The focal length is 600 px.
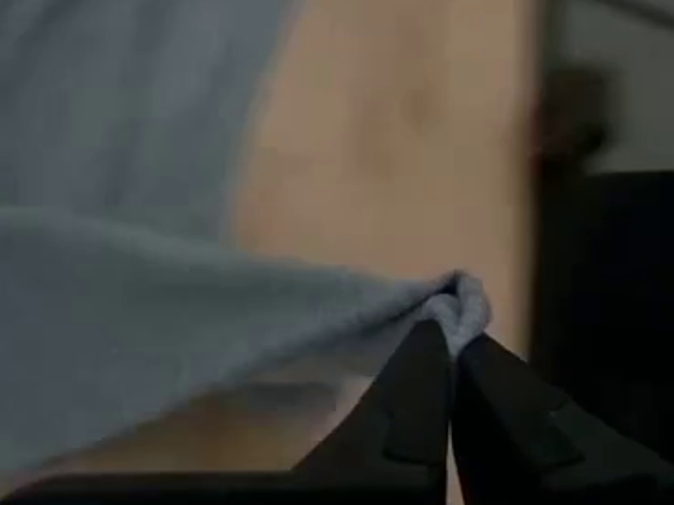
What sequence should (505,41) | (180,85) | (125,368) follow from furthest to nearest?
1. (505,41)
2. (180,85)
3. (125,368)

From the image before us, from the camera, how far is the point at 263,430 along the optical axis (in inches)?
10.30

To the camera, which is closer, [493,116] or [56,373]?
[56,373]

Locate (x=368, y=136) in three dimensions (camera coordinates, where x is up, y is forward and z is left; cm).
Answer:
(6.3, 32.2, -1.8)

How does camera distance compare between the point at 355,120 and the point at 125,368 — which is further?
the point at 355,120

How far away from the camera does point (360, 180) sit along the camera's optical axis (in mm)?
313

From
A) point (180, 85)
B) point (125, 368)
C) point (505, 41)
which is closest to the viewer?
point (125, 368)

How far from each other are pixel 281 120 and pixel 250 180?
0.128 ft

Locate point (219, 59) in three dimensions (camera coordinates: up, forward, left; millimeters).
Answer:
(99, 310, 59)

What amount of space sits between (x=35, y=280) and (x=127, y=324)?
1.47 inches

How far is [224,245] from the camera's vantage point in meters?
0.287

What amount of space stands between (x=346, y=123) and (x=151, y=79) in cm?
9.9

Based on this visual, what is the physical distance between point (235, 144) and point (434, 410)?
0.828 feet

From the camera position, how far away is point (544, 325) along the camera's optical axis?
0.306 m

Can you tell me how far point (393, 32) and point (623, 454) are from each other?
328mm

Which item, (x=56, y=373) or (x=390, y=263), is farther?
(x=390, y=263)

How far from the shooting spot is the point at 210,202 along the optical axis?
0.289 m

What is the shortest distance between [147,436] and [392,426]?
0.210 meters

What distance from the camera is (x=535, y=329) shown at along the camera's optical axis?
1.001 ft

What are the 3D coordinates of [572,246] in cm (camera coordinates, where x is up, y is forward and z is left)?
(0.3, 32.2, -13.2)

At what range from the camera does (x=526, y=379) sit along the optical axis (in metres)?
0.078

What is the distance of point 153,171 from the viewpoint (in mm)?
280

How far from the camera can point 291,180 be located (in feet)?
1.002
